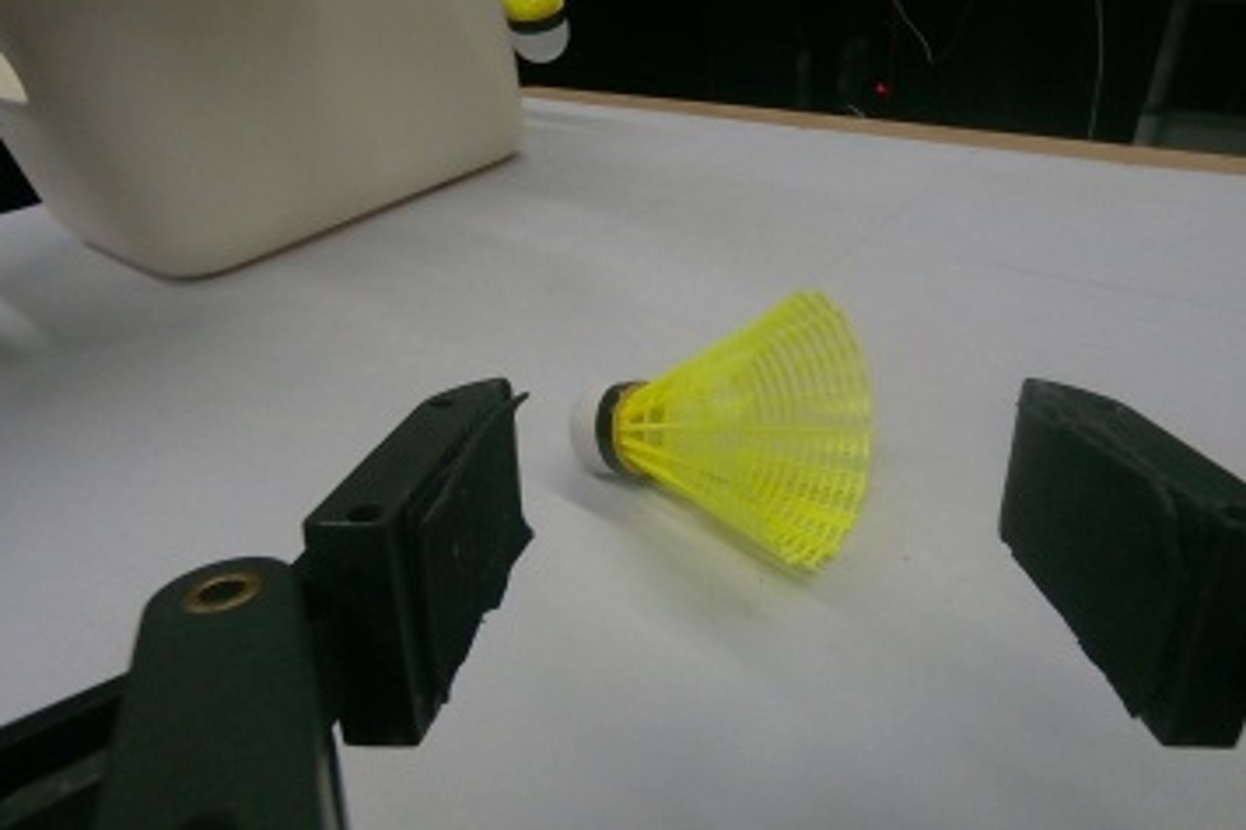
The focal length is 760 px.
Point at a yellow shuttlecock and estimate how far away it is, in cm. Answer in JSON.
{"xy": [747, 429], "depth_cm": 19.2}
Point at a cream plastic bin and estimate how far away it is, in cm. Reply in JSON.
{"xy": [222, 120], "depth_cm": 33.9}
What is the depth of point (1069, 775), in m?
0.140
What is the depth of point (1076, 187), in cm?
37.8
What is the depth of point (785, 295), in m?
0.308
